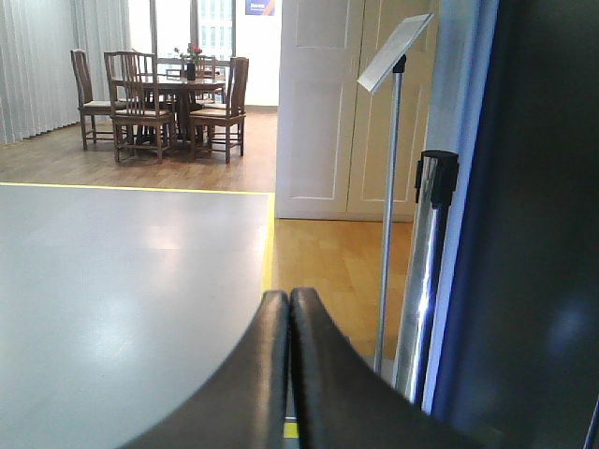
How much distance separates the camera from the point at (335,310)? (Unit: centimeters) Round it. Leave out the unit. 219
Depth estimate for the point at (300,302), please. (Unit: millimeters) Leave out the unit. 106
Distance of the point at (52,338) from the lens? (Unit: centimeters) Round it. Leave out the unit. 187
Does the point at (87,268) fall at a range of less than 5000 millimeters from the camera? Yes
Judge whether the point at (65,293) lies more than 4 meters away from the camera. No
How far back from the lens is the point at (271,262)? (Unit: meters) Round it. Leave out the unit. 2.65
